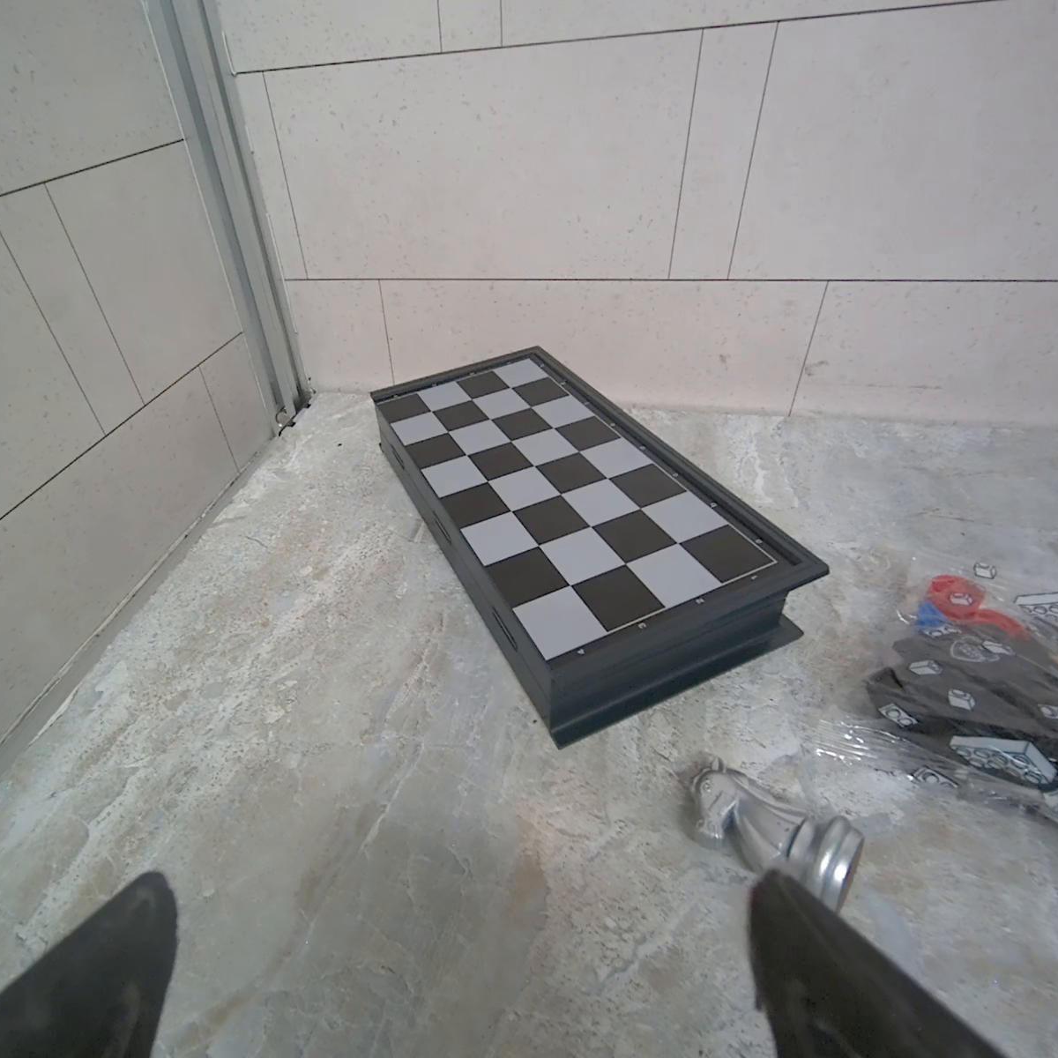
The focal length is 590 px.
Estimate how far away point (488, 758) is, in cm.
23.6
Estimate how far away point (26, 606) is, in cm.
32.9
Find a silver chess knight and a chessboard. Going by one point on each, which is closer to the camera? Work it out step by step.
Silver chess knight: at (808, 846), depth ≈ 17.8 cm
Chessboard: at (625, 575), depth ≈ 24.9 cm
Comparison: 17.8 < 24.9
Answer: silver chess knight
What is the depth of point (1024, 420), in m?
0.394
